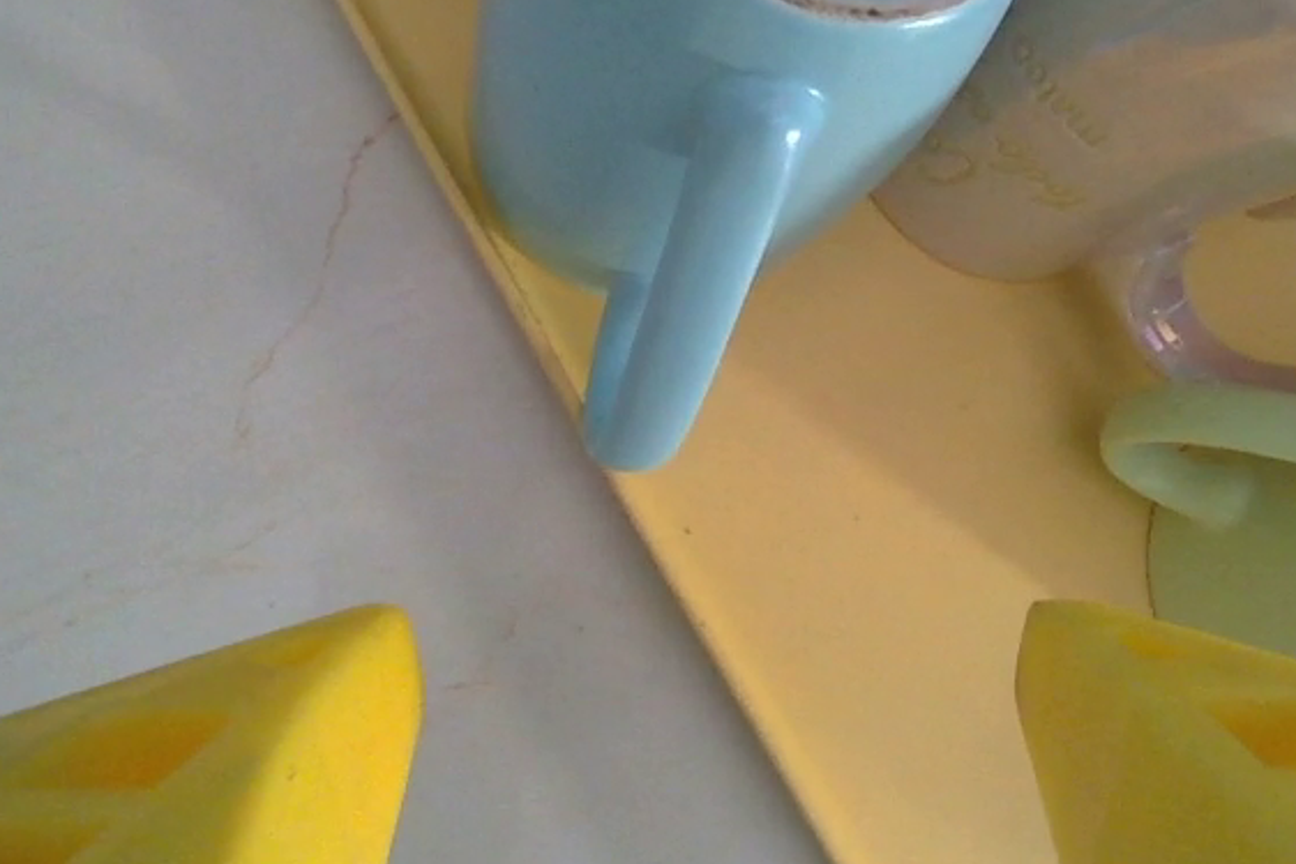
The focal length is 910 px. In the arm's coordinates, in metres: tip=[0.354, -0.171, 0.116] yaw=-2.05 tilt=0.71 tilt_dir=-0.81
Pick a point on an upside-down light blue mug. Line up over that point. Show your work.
Upside-down light blue mug: at (727, 63)
Where the gripper would land: (592, 581)
Gap right in the picture ≈ 0.001 m
Gap up in the picture ≈ 0.066 m
Picture right, in the arm's axes = (cos(yaw), sin(yaw)) = (cos(-2.05), sin(-2.05)) = (-0.461, -0.887)
Picture up, in the arm's axes = (-sin(yaw), cos(yaw)) = (0.887, -0.461)
Move = gap right · picture right + gap up · picture up = 0.001 · (-0.461, -0.887) + 0.066 · (0.887, -0.461) = (0.058, -0.031) m
New position = tip + move = (0.354, -0.171) + (0.058, -0.031) = (0.412, -0.202) m
Length of the move = √(0.058² + (-0.031)²) = 0.066 m
Lined up before moving (within 0.02 m)? 0.066 ≥ 0.02, so no
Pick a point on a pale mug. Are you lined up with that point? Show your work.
Pale mug: at (1052, 139)
Where the gripper would land: (592, 581)
Gap right in the picture ≈ 0.071 m
Gap up in the picture ≈ 0.078 m
Picture right, in the arm's axes = (cos(yaw), sin(yaw)) = (cos(-2.05), sin(-2.05)) = (-0.461, -0.887)
Picture up, in the arm's axes = (-sin(yaw), cos(yaw)) = (0.887, -0.461)
Move = gap right · picture right + gap up · picture up = 0.071 · (-0.461, -0.887) + 0.078 · (0.887, -0.461) = (0.036, -0.099) m
New position = tip + move = (0.354, -0.171) + (0.036, -0.099) = (0.390, -0.270) m
Length of the move = √(0.036² + (-0.099)²) = 0.105 m
Lined up (within 0.02 m)? 0.105 ≥ 0.02, so no
